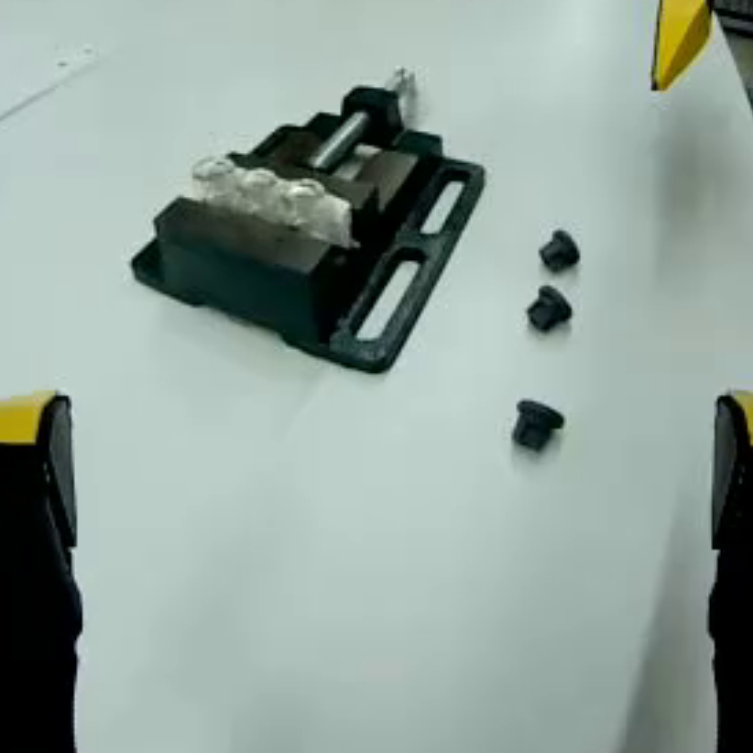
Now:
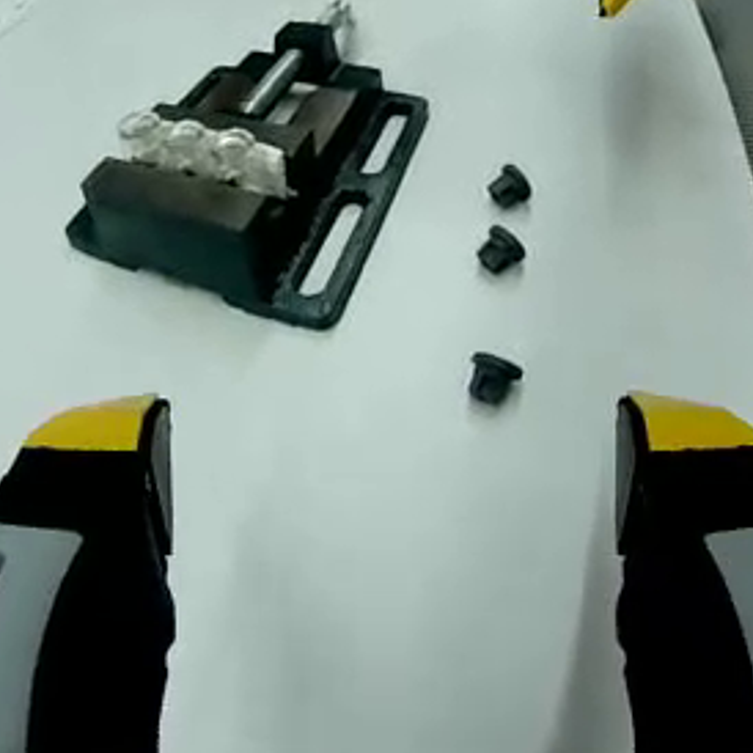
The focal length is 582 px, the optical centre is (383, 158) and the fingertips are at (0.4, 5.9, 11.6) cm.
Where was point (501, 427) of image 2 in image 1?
[542, 471]
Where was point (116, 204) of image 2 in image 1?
[184, 241]
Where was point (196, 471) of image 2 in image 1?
[246, 494]
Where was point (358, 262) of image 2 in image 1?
[413, 313]
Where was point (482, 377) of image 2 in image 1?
[526, 424]
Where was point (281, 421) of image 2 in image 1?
[333, 454]
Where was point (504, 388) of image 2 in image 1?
[546, 435]
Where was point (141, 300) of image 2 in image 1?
[201, 334]
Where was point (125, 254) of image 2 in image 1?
[188, 289]
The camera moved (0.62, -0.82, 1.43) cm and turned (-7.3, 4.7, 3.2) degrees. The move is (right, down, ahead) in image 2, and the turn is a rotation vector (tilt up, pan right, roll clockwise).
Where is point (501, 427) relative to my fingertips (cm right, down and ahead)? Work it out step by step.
In image 1: (542, 471)
Lens distortion: too large to triangulate
Depth: about 18.3 cm
Right of the camera: about 4.1 cm
Down from the camera: about 9.3 cm
From the fingertips = (right, down, depth) - fingertips = (4.1, 9.3, 18.3) - (0.4, 5.9, 11.6) = (3.7, 3.4, 6.7) cm
Between the fingers? no
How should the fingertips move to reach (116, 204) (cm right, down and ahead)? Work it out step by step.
In image 1: (184, 241)
Lens distortion: large, but it mostly cancels out here
Corrected for the turn = (184, 241) rotated by (7.3, -4.7, -3.2) degrees = (135, 180)
Shift in y = 180 - 204 = -24 px
Pixels from centre = 180 - 158 = 22 px
Depth = (focal length * move down - pixels from centre * move ahead) / shift = (582 * (-0.82) - 22 * 1.43) / (-24) = (-477.24 - 31.46) / (-24) = -508.7 / (-24) = 21.2 cm
Right of the camera: about -10.5 cm
Down from the camera: about 1.8 cm
From the fingertips = (right, down, depth) - fingertips = (-10.5, 1.8, 21.2) - (0.4, 5.9, 11.6) = (-10.9, -4.1, 9.6) cm
Between the fingers? no
